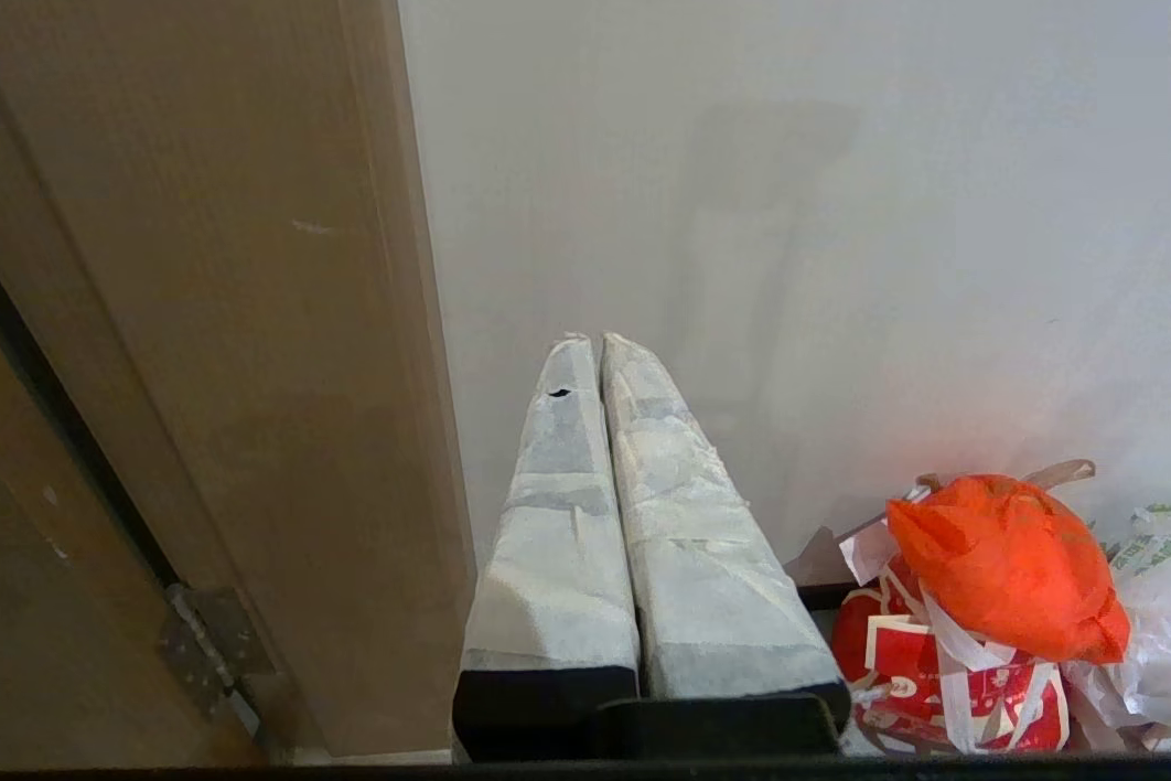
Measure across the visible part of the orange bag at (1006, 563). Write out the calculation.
Physical span: about 19.1 cm
Endpoints: (986, 475), (1026, 651)
Span in the image = sqrt((1026 - 986)^2 + (651 - 475)^2) = 180 px
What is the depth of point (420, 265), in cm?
45.2
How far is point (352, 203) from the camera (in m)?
0.400
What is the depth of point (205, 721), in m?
0.683
